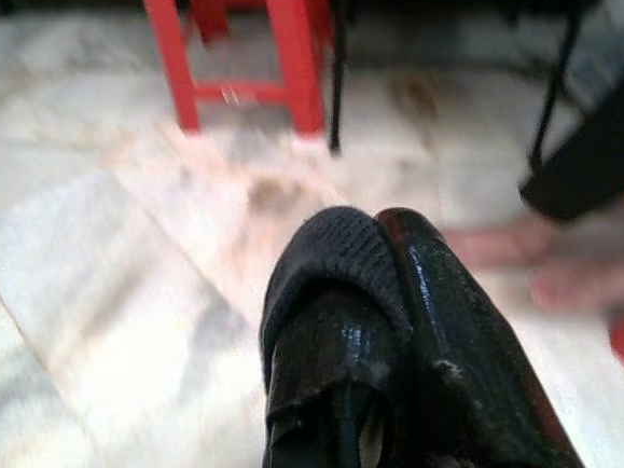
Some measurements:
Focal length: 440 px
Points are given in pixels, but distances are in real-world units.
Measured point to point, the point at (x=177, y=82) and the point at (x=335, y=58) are 32.4 cm apart.
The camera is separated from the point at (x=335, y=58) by 83.3 cm.
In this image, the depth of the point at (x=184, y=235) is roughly 87.8 cm.
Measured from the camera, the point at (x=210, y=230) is 88.2 cm away.
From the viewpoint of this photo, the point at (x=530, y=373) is 6.2 cm away.
